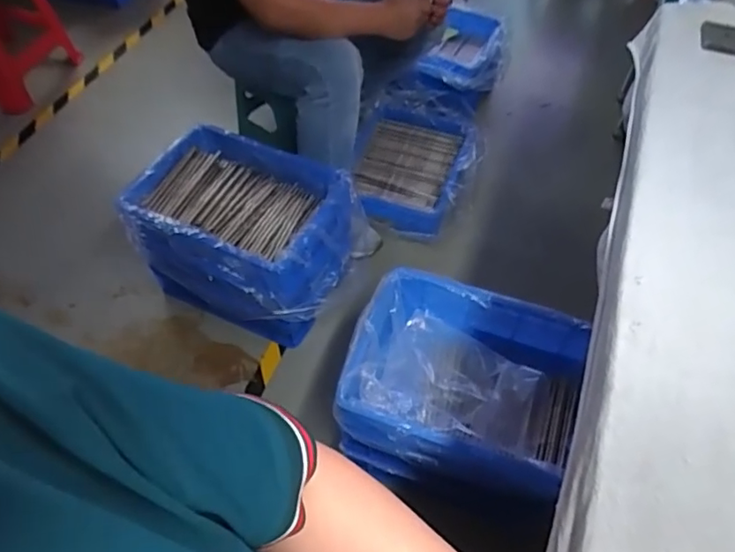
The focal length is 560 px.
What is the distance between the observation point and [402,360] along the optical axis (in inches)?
40.37

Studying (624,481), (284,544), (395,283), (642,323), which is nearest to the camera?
(284,544)

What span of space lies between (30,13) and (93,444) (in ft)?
6.227

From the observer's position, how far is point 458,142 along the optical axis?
158.5 centimetres

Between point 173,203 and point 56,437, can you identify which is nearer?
point 56,437

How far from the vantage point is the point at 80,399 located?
198 mm

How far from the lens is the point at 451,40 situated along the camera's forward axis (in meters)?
1.685

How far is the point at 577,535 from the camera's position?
1.255ft

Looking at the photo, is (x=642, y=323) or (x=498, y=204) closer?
(x=642, y=323)

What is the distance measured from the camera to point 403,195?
60.19 inches

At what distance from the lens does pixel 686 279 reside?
1.652ft

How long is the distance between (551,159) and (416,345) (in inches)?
38.13

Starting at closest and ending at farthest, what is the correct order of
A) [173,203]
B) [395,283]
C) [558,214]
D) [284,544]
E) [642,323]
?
[284,544] → [642,323] → [395,283] → [173,203] → [558,214]

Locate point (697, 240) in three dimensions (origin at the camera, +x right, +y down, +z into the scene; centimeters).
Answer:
(32.0, -3.4, 53.6)

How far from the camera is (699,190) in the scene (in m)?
0.580

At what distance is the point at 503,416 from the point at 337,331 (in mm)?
501

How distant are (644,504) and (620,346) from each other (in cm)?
13.0

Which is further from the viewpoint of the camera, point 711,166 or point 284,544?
point 711,166

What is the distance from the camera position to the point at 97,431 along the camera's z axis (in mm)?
201

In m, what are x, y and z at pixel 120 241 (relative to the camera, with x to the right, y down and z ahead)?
(-0.726, -0.101, 1.674)

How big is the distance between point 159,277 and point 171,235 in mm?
238

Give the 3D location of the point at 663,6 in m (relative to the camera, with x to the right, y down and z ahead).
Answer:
(0.408, -0.370, 0.775)

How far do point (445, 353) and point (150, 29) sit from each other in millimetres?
1477
